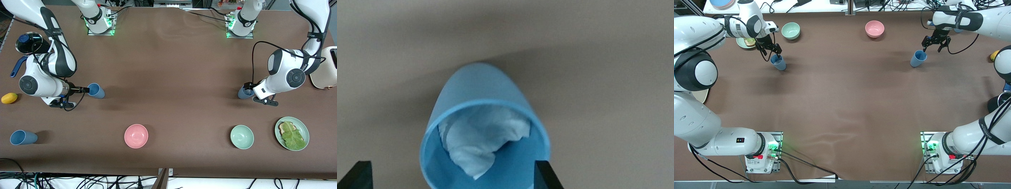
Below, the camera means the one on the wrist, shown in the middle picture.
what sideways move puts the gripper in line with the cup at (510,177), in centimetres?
For the cup at (510,177): 3.9cm to the right.
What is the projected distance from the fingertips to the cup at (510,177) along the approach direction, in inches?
The cup at (510,177) is 1.4in ahead.
